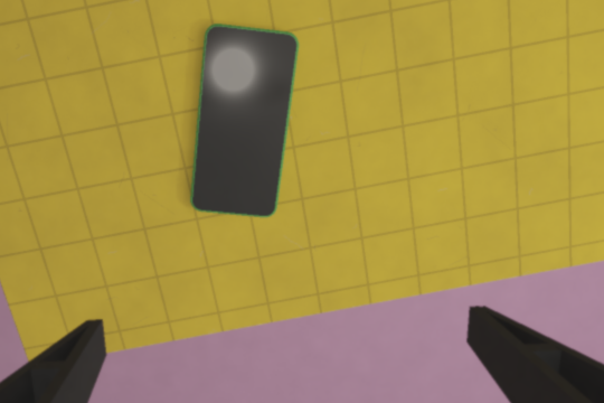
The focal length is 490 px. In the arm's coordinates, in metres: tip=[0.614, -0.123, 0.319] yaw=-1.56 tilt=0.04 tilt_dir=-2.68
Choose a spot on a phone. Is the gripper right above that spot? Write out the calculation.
Phone: pixel (243, 119)
Going straight down, the gripper lands at: (247, 134)
Gap right in the image ~ -0.002 m
Gap up in the image ~ 0.013 m
Image right, in the arm's axes = (cos(yaw), sin(yaw)) = (cos(-1.56), sin(-1.56)) = (0.011, -1.000)
Image up, in the arm's axes = (-sin(yaw), cos(yaw)) = (1.000, 0.011)
Move = gap right * image right + gap up * image up = -0.002 * (0.011, -1.000) + 0.013 * (1.000, 0.011) = (0.013, 0.002) m
Goal = tip + move = (0.614, -0.123) + (0.013, 0.002) = (0.627, -0.121) m
Length of the move = sqrt(0.013**2 + 0.002**2) = 0.013 m
Lined up (within 0.02 m)? 0.013 < 0.02, so yes
